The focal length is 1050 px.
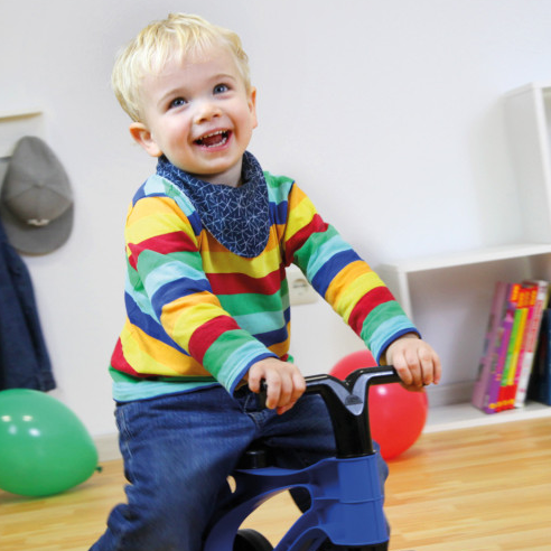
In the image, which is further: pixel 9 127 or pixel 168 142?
pixel 9 127

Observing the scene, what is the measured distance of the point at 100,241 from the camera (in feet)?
9.62

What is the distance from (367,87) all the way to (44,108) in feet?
2.93

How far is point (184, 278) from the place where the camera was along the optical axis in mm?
1267

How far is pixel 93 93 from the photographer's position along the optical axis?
2.91 metres

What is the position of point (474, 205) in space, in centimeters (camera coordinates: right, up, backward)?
(57, 20, -298)

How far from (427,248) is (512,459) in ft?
2.76

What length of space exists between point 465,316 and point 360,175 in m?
0.50

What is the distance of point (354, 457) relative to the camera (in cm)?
119

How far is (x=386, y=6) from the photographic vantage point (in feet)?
9.66

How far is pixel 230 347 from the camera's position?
1194 mm

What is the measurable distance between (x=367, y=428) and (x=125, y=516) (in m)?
0.31

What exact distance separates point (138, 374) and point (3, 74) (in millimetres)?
1754

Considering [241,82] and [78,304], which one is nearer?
[241,82]

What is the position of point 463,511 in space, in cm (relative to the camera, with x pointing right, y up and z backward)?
(35, -44, -196)

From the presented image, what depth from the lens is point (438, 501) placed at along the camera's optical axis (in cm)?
205

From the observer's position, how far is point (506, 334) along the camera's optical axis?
2.77 meters

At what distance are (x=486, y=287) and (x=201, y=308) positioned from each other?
6.21ft

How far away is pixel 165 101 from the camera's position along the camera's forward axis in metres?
1.36

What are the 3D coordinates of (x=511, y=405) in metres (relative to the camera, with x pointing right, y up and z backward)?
(0.63, -0.35, -2.78)

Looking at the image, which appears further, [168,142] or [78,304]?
[78,304]
